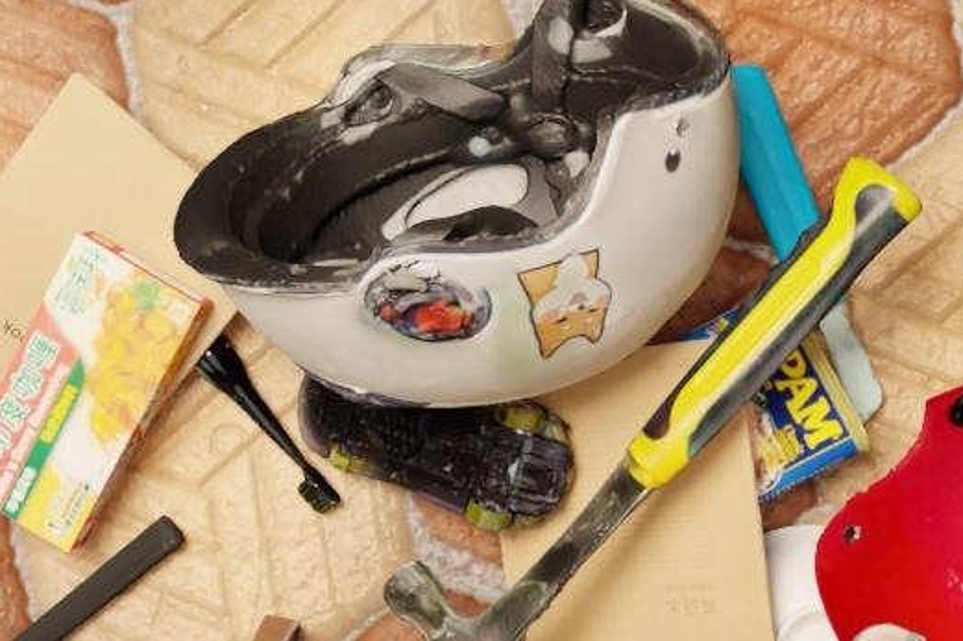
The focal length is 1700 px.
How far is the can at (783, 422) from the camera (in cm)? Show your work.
Edges: (731, 309), (812, 478)
Physical size across the line of sight ≈ 9.8 cm
Size in the image = √((812 − 731)² + (478 − 309)²) = 187 px
Depth = focal length × physical size / size in the image = 1700 × 9.8 / 187 = 89.1 cm
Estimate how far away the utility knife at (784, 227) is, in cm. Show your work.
Edges: (732, 69), (867, 418)
Physical size across the line of sight ≈ 19.9 cm
Size in the image = √((867 − 732)² + (418 − 69)²) = 374 px
Depth = focal length × physical size / size in the image = 1700 × 19.9 / 374 = 90.5 cm
